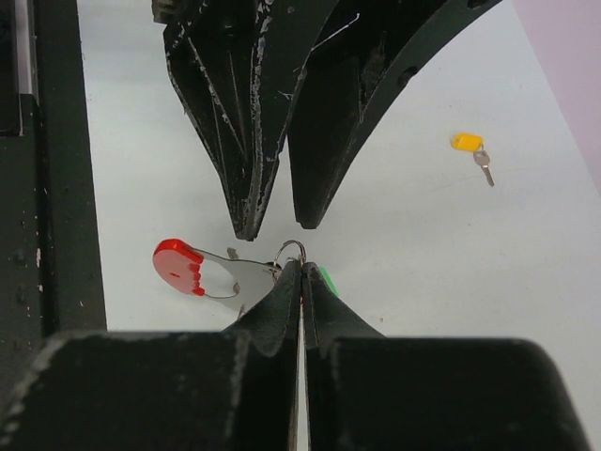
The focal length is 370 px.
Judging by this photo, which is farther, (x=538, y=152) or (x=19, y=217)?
(x=538, y=152)

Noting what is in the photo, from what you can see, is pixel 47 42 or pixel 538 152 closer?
pixel 47 42

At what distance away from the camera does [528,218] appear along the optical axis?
19.77 inches

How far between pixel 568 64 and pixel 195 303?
0.687m

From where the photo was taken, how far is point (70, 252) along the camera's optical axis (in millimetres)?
304

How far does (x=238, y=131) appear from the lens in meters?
0.132

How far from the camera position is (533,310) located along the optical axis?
17.82 inches

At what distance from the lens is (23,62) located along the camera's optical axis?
33.0 cm

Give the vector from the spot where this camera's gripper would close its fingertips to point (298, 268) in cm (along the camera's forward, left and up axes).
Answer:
(-1.6, 0.1, 0.2)

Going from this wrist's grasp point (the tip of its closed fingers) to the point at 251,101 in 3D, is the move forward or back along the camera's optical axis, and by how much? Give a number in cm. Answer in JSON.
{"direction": "back", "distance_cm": 2.9}

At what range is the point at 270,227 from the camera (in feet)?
1.204

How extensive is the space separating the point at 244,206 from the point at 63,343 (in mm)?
113

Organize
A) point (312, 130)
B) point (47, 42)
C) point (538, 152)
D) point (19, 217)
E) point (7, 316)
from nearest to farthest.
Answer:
point (312, 130), point (7, 316), point (19, 217), point (47, 42), point (538, 152)

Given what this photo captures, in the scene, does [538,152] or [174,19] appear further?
[538,152]

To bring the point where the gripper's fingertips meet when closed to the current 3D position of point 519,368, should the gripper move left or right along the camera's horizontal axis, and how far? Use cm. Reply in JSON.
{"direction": "right", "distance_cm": 2.0}

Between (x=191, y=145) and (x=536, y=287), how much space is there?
45.2 cm

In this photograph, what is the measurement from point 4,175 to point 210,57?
273mm

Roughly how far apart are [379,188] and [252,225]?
302mm

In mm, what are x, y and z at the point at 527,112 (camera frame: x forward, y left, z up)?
(579, -355, 185)

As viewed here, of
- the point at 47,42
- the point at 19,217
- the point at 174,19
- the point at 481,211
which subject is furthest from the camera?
the point at 481,211

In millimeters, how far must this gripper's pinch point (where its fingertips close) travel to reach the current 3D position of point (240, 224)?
31

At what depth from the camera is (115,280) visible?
304 mm

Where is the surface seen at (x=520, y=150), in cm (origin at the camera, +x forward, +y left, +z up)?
(54.3, -32.2, 11.5)

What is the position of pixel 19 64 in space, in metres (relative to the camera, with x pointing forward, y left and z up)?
(0.328, 0.258, 0.148)

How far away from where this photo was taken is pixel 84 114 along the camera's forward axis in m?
0.344

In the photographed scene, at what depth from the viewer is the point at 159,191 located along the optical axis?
341mm

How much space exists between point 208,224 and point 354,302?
16.3 centimetres
